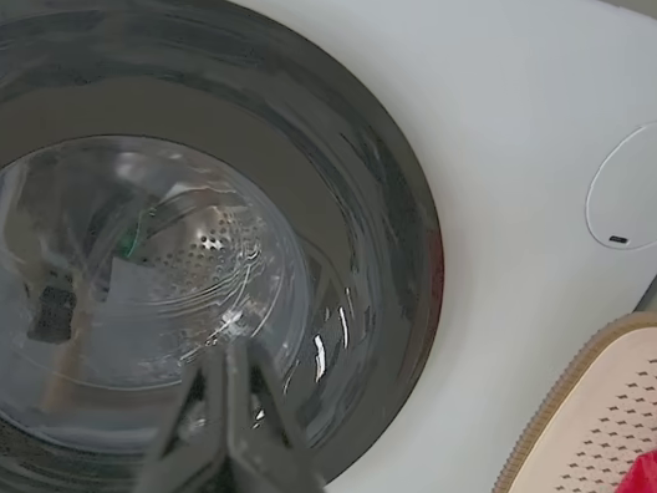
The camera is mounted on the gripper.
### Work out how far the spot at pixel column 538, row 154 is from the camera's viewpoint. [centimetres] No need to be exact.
approx. 47 cm

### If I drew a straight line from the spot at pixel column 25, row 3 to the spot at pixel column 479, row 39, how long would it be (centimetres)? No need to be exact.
approx. 28 cm

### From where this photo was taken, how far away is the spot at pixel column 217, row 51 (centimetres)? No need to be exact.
approx. 36 cm

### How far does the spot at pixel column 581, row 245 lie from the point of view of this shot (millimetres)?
approx. 516 mm

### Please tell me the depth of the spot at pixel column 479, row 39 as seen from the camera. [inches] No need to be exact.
approx. 16 in

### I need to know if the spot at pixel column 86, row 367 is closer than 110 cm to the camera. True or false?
true

